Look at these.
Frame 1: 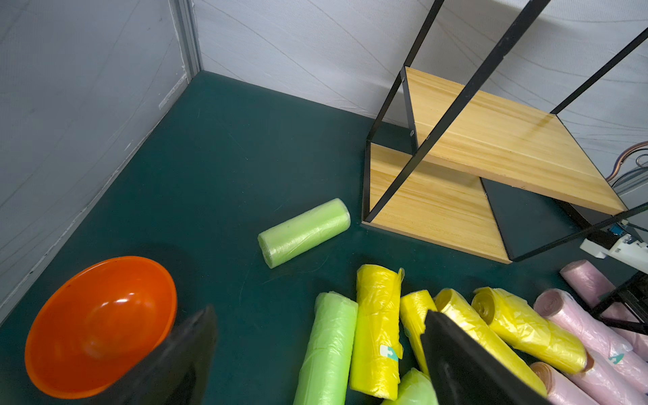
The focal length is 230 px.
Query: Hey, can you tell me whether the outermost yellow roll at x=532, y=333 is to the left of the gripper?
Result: nope
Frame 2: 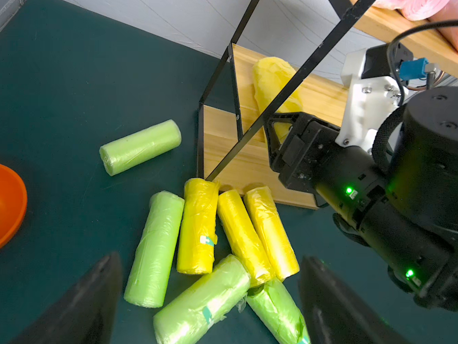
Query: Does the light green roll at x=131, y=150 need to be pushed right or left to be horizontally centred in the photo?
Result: right
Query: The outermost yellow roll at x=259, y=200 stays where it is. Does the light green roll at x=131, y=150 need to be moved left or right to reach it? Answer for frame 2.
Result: right
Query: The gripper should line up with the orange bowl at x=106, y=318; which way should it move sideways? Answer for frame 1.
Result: left
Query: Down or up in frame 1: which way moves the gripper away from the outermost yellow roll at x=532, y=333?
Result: up
